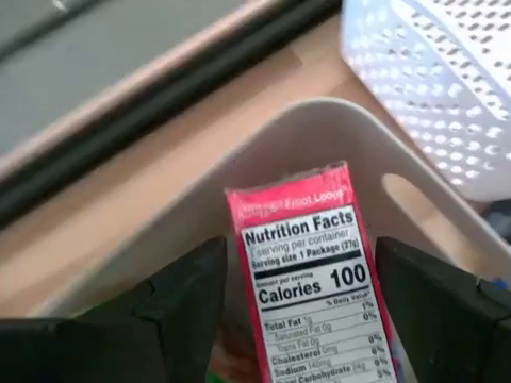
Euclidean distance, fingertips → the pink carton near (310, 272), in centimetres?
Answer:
1.1 cm
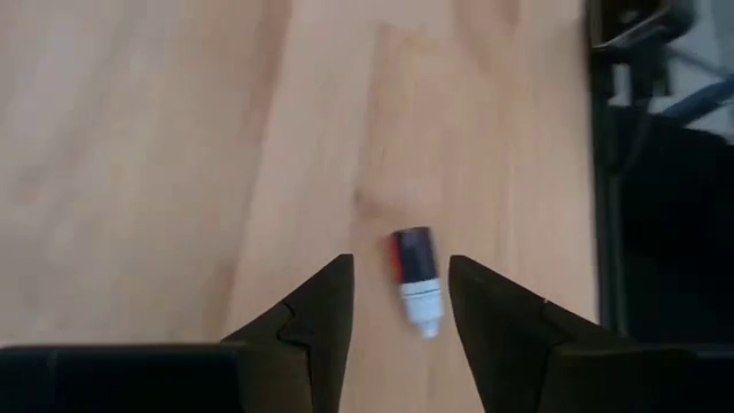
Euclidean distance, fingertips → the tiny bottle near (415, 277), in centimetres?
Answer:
5.9 cm
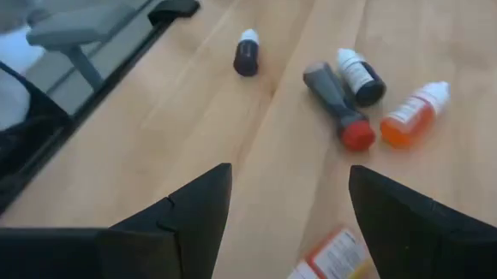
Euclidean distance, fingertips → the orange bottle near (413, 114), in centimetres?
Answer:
8.0 cm
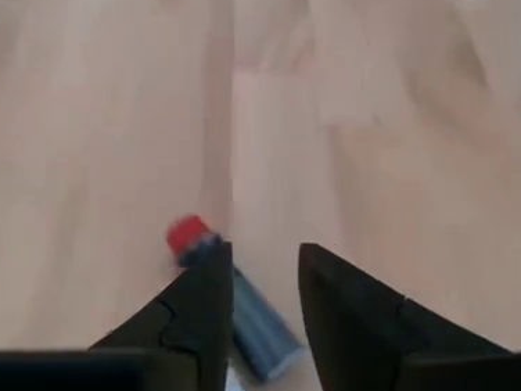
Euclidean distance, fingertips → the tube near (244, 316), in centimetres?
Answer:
5.6 cm
